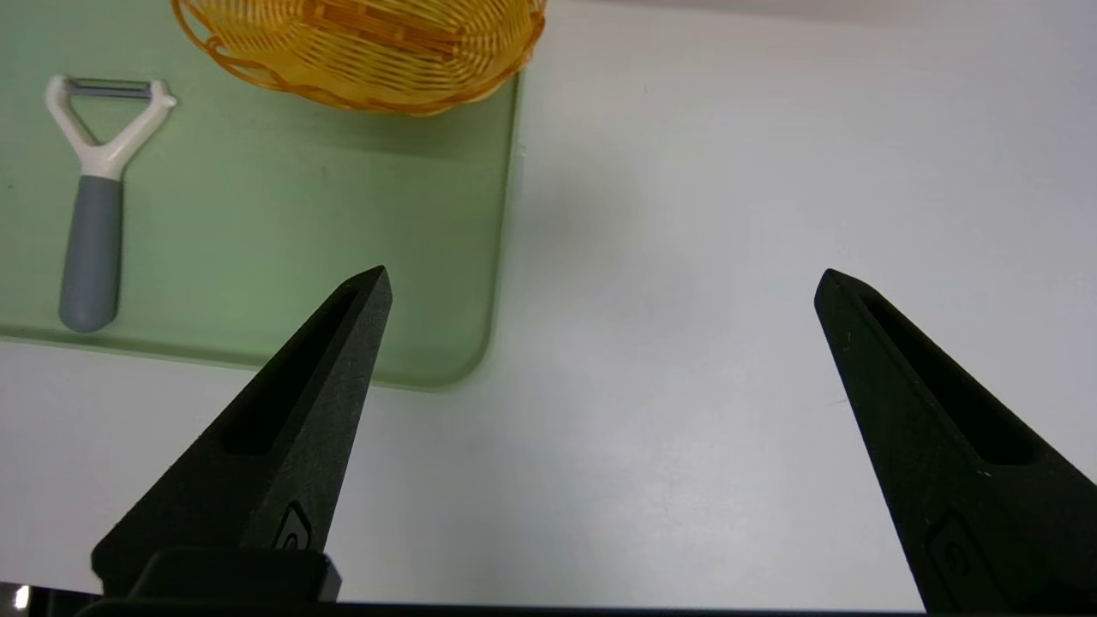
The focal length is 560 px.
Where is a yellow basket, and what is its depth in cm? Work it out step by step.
Position in the image: (409, 56)
Edges: (212, 57), (530, 57)
Apparent span = 530 - 212 = 318 px
Physical span ≈ 15.4 cm
Distance from the camera = focal length * physical span / apparent span = 560 * 15.4 / 318 = 27.1 cm
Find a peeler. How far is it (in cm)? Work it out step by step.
Position in the image: (92, 255)
Edges: (99, 328), (112, 79)
Apparent span = sqrt((112 - 99)^2 + (328 - 79)^2) = 249 px
Physical span ≈ 14.5 cm
Distance from the camera = focal length * physical span / apparent span = 560 * 14.5 / 249 = 32.6 cm
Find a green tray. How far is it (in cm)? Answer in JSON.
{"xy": [291, 191], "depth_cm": 31.6}
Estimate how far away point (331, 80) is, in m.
0.29
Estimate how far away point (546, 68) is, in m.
0.31
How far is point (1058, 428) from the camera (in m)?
0.30
